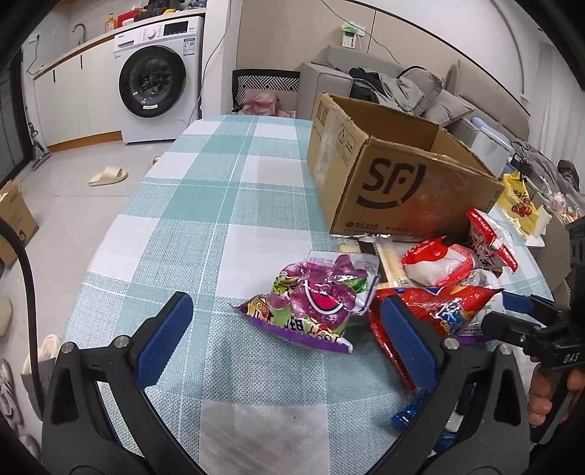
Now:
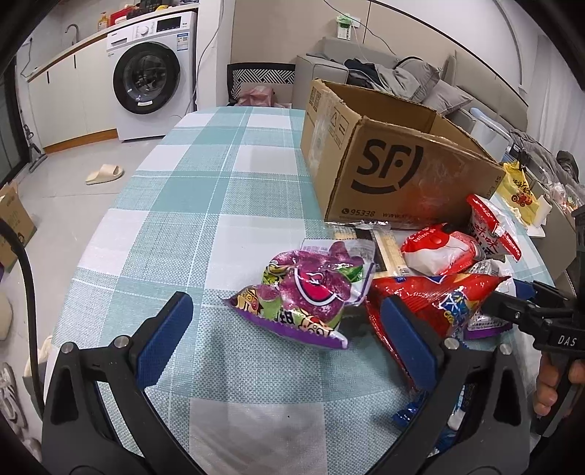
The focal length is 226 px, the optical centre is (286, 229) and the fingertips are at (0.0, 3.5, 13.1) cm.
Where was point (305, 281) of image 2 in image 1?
[314, 292]
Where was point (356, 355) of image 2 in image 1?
[358, 361]
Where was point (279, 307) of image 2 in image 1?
[289, 315]
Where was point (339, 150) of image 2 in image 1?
[346, 166]
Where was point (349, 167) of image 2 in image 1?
[355, 184]
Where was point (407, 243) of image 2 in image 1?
[408, 256]
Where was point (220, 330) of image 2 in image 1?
[230, 336]
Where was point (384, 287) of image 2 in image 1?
[385, 295]
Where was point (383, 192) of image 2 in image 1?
[386, 207]
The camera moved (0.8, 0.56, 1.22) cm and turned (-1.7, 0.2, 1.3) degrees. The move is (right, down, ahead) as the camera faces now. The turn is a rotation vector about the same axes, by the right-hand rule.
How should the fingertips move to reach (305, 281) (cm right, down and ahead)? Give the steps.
Match in image 1: (314, 292)
Lens distortion: small
Corrected for the turn = (314, 292) rotated by (1.7, -0.2, -1.3) degrees = (314, 284)
Shift in x = 314 - 305 = 9 px, too small to triangulate
Depth ≈ 14.4 cm
Right of the camera = (x - centre x) * depth / focal length = (305 - 286) * 14.4 / 226 = 1.2 cm
Down from the camera = (y - centre y) * depth / focal length = (281 - 229) * 14.4 / 226 = 3.3 cm
From the fingertips = (right, down, depth) - fingertips = (1.2, 3.3, 14.4) - (0.0, 3.5, 13.1) = (1.2, -0.2, 1.3) cm
Between the fingers? maybe
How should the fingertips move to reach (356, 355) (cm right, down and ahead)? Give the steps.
Match in image 1: (358, 361)
Lens distortion: too large to triangulate
Depth ≈ 17.0 cm
Right of the camera ≈ 6.2 cm
Down from the camera ≈ 11.2 cm
From the fingertips = (right, down, depth) - fingertips = (6.2, 11.2, 17.0) - (0.0, 3.5, 13.1) = (6.2, 7.7, 3.9) cm
Between the fingers? no
